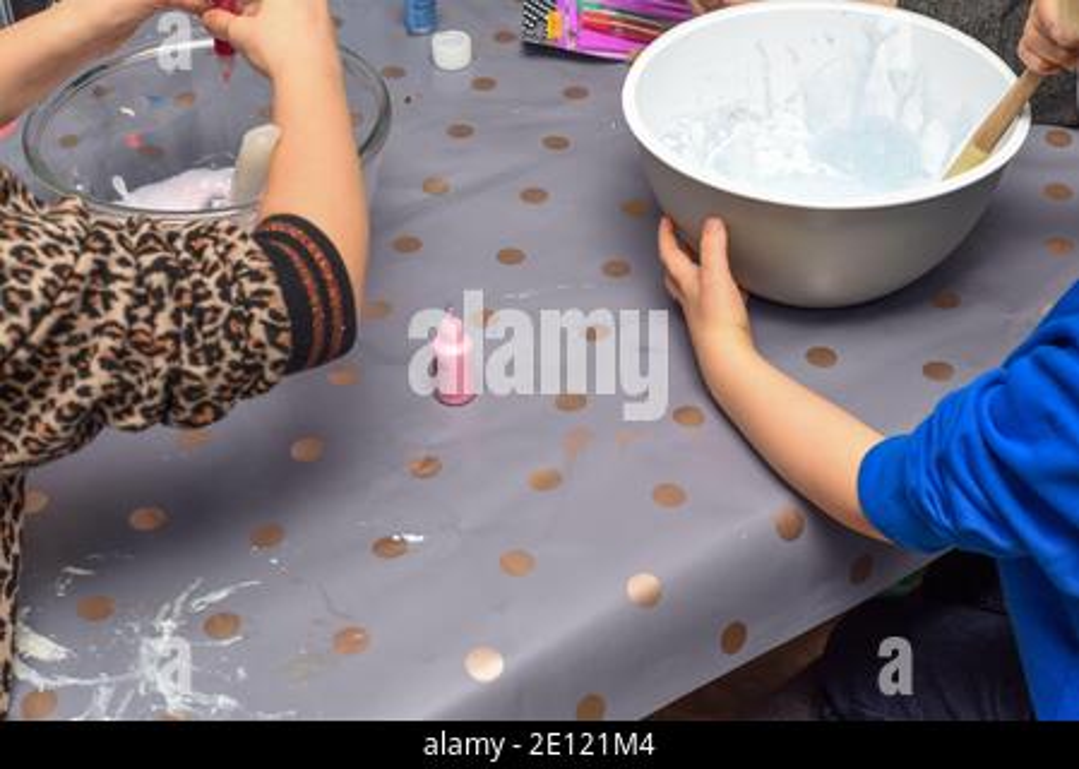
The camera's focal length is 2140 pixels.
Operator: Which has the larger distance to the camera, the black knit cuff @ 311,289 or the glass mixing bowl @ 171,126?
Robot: the glass mixing bowl
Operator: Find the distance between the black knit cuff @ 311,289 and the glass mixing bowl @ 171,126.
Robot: ~41.7 centimetres
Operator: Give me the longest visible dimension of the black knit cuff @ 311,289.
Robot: ~8.2 centimetres
